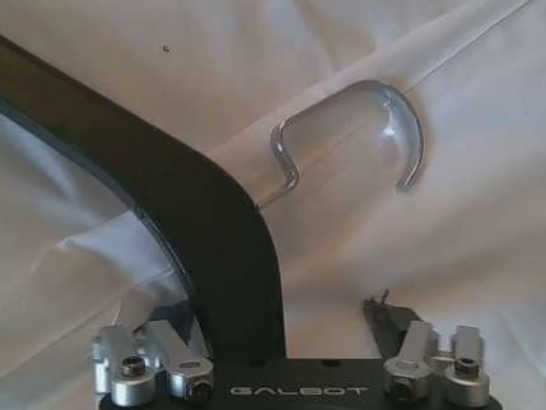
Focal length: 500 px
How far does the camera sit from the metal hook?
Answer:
24.0 cm
